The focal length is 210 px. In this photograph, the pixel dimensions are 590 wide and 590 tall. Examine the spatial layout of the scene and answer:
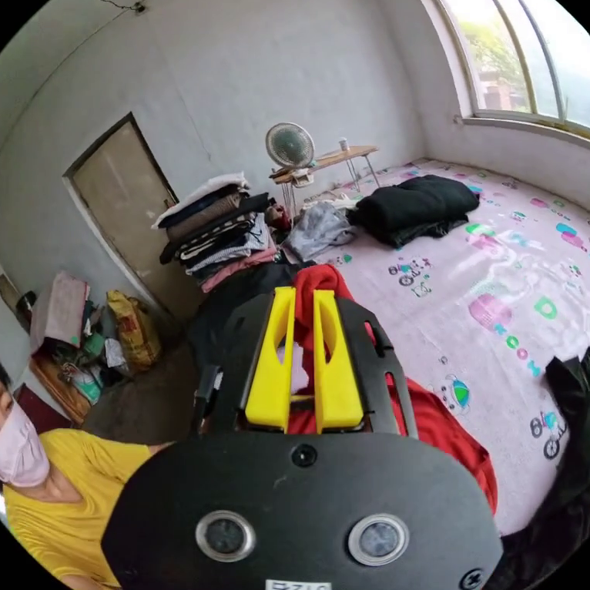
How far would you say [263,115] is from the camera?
153.0cm

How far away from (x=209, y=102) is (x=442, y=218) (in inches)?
80.26

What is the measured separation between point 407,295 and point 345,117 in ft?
6.38

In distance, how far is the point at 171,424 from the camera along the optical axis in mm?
1570

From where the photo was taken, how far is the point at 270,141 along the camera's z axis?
0.96m

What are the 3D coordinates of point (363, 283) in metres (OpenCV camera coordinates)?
(0.288, -0.046, 0.883)

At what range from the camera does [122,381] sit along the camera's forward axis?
7.267 feet

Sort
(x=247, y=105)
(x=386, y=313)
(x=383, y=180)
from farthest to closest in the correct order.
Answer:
(x=383, y=180) → (x=247, y=105) → (x=386, y=313)

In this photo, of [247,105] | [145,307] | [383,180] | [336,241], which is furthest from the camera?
[145,307]

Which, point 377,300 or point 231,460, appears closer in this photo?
point 231,460

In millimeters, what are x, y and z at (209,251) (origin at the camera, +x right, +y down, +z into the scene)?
(-399, -201, 952)

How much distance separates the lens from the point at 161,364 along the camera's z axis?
2.25 m

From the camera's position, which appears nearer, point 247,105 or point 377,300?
point 377,300

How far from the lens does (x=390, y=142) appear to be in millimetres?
1842

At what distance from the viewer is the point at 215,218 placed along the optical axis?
0.90 meters

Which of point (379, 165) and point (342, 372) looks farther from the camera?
point (379, 165)

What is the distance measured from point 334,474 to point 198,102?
2.31 m

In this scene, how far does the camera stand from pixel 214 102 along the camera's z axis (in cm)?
135.1

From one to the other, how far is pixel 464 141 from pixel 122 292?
13.605 ft

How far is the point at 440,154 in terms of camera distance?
172.3 centimetres

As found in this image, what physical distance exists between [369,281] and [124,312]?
2632 mm

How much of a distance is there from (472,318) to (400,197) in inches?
27.32

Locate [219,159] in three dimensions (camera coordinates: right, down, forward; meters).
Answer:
(-0.700, -1.242, 1.692)
